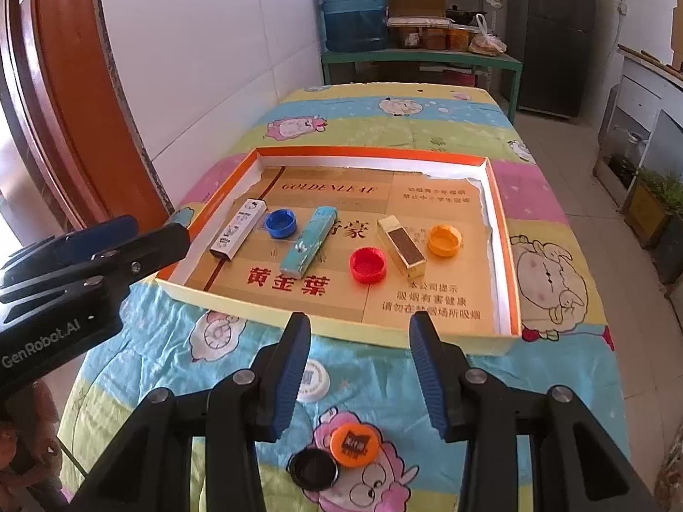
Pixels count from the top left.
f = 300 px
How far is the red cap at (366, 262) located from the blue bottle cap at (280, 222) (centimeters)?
Around 10.3cm
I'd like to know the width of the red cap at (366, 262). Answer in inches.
Around 1.2in
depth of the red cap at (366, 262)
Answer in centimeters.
Around 25.5cm
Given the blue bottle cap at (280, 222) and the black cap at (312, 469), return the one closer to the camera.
The black cap
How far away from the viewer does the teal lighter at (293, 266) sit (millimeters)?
Around 247mm
